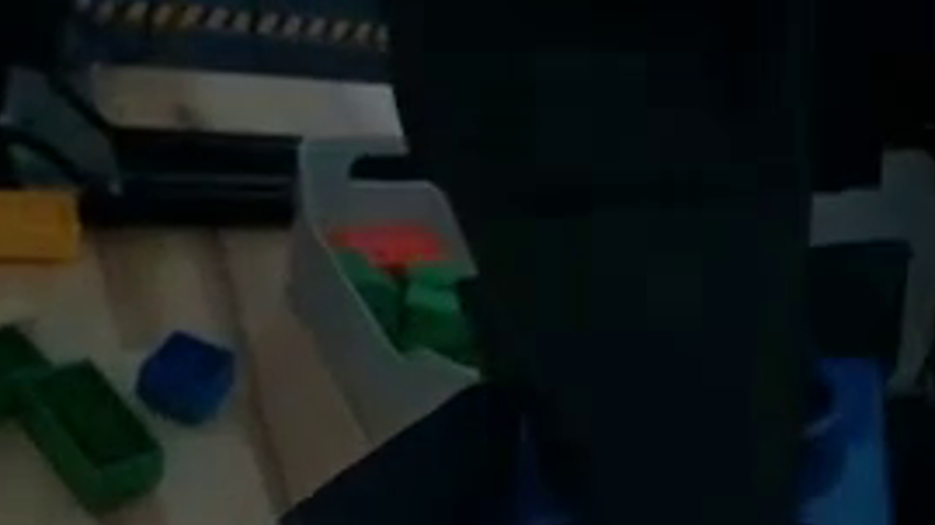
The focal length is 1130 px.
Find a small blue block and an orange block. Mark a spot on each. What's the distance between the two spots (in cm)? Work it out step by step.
Small blue block: pixel (185, 377), depth ≈ 50.4 cm
Orange block: pixel (1, 227), depth ≈ 54.9 cm
Offset across the image ≈ 12.7 cm
Depth offset = 54.9 − 50.4 = 4.5 cm
Straight-line distance = √(offset across the image² + depth offset²) = √(12.7² + 4.5²) = 13.5 cm
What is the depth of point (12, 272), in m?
0.55
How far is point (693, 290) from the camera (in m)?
0.09
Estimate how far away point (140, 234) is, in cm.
61.4
